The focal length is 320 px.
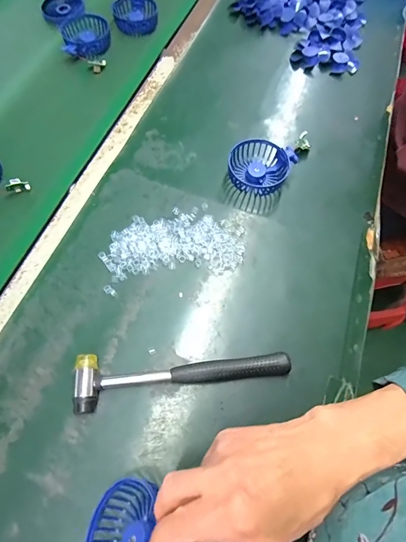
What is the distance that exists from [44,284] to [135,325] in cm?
13.0

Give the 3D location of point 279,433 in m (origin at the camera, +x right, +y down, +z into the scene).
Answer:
(0.058, 0.123, 0.246)

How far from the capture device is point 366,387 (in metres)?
1.08

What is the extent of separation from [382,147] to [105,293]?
498mm

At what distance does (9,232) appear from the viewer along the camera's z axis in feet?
1.48

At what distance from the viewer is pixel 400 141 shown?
536mm

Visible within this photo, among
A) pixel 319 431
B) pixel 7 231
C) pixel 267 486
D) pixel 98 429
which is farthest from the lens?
pixel 7 231

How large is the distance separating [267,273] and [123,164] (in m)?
0.27

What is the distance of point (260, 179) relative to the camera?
481 millimetres

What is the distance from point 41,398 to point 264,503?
0.27 metres

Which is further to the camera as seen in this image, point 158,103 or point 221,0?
point 221,0

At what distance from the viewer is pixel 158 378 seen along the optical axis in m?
0.35

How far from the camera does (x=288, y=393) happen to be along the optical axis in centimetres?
37.0

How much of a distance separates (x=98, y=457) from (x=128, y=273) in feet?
0.68

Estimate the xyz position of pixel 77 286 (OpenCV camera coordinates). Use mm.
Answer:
(-160, 19, 411)

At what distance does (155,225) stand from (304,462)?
324mm

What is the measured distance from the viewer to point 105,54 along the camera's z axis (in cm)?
60.4

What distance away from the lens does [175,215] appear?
1.496 ft

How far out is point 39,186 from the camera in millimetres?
479

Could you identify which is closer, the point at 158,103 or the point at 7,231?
the point at 7,231

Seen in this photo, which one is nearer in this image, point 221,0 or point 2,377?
point 2,377

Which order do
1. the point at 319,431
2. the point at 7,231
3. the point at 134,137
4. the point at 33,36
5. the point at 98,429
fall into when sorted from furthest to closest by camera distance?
the point at 33,36 > the point at 134,137 > the point at 7,231 > the point at 98,429 > the point at 319,431

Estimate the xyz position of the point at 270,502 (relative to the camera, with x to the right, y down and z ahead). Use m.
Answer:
(0.043, 0.146, 0.204)
